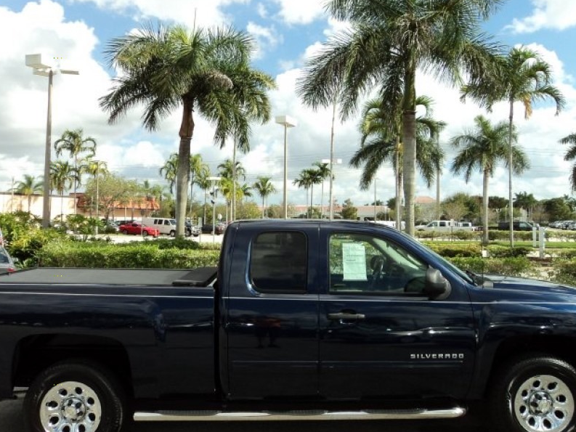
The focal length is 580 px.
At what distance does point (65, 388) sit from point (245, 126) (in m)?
16.6

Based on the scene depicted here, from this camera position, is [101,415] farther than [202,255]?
No

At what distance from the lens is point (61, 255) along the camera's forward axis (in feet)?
49.3

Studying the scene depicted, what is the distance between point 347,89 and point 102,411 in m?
13.5

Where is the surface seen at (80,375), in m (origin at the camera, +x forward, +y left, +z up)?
(4.52, 1.61, -1.23)

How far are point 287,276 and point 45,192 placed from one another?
15852 mm

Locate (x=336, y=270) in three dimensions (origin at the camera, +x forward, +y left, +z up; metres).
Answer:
(4.71, -0.39, -0.44)

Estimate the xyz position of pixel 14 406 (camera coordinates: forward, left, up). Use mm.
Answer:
(5921, 2765, -1931)

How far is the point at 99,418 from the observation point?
4.53 metres

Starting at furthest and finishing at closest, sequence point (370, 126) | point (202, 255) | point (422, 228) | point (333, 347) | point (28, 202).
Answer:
1. point (28, 202)
2. point (422, 228)
3. point (370, 126)
4. point (202, 255)
5. point (333, 347)

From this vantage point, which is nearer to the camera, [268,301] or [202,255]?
[268,301]

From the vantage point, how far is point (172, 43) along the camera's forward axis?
62.8 feet

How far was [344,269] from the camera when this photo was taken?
187 inches

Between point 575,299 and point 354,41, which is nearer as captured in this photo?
point 575,299

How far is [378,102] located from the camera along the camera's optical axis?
2504 cm

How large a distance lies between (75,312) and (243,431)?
71.9 inches

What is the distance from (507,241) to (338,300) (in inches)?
1440

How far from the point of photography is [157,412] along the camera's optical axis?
455 cm

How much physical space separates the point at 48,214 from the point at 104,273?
16.0m

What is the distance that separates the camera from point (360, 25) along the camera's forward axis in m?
16.3

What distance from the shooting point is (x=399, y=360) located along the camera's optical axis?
454cm

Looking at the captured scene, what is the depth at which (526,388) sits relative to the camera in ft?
15.3

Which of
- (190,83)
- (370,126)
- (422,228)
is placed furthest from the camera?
(422,228)
